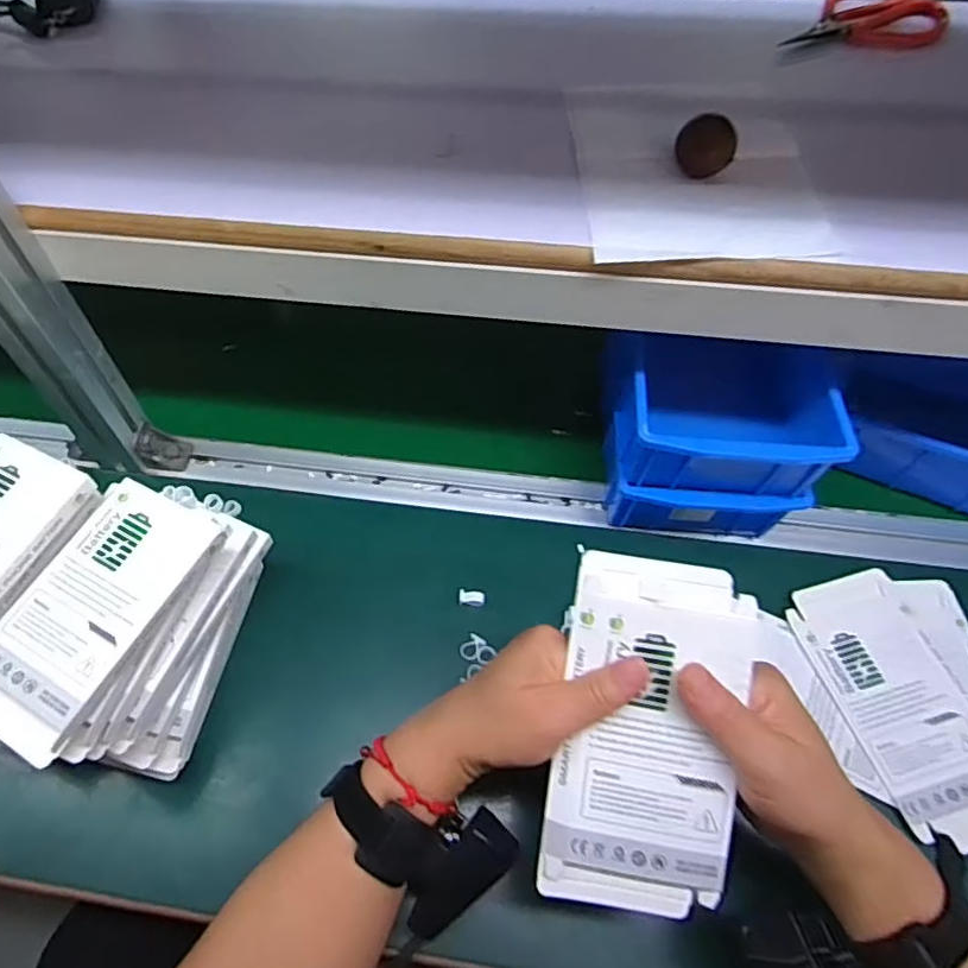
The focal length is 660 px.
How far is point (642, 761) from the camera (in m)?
0.325
